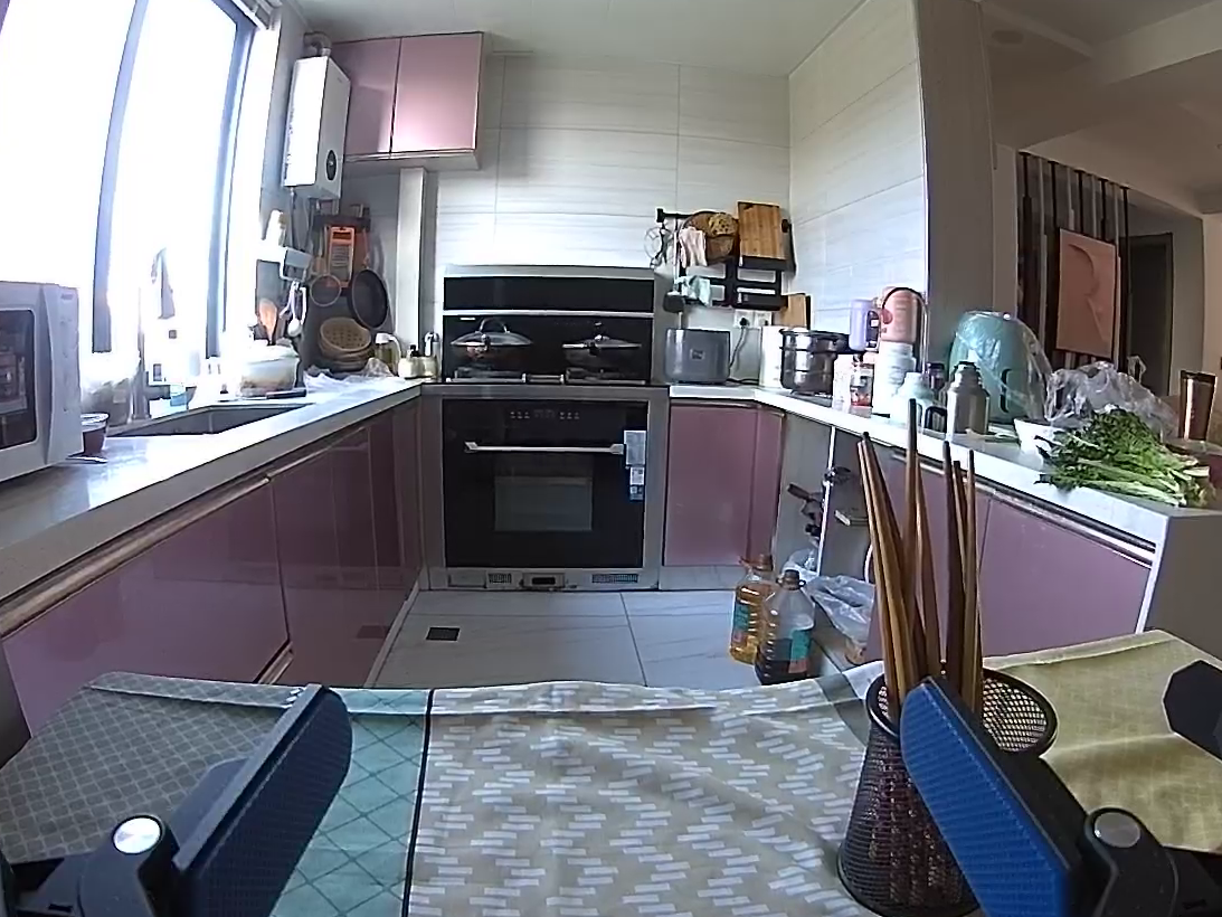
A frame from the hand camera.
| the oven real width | 0.90 metres |
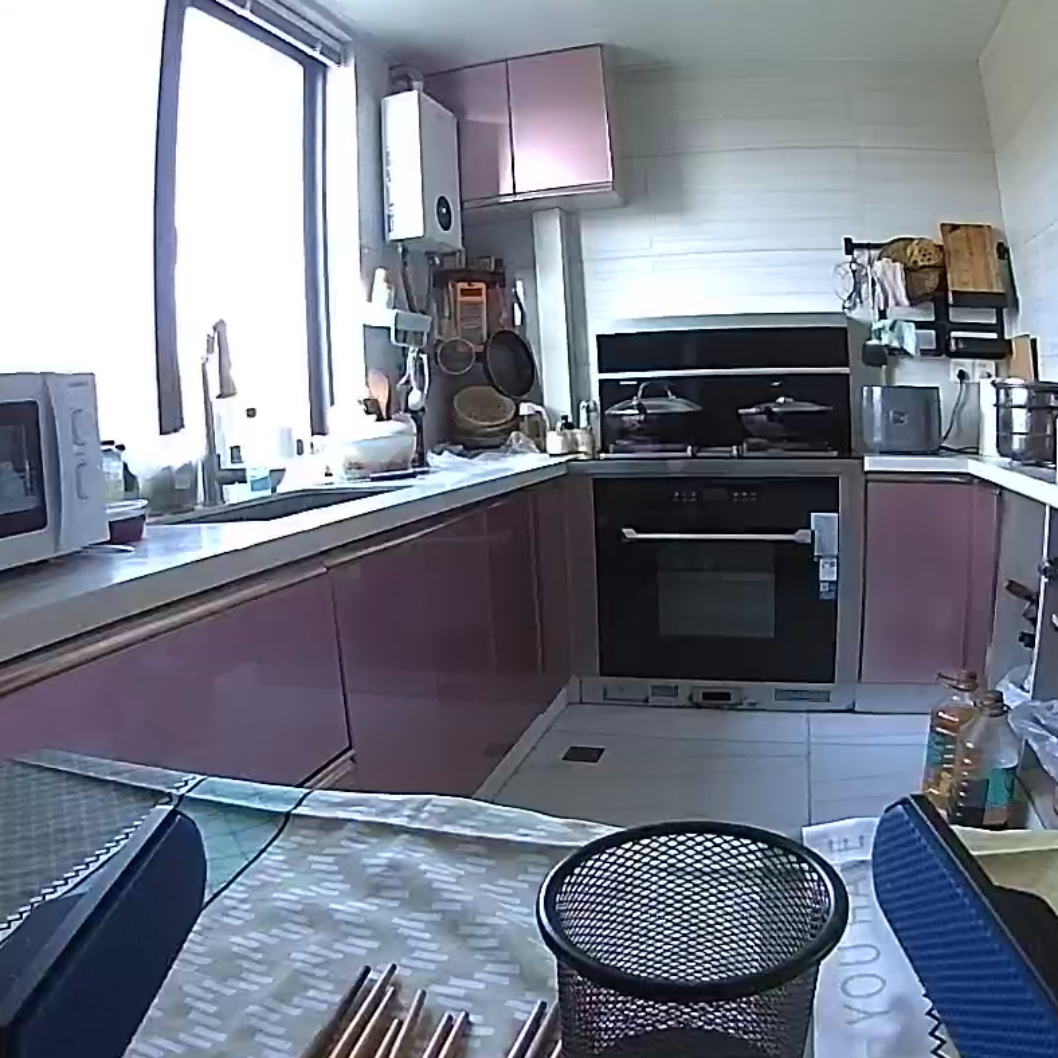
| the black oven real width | 0.76 metres |
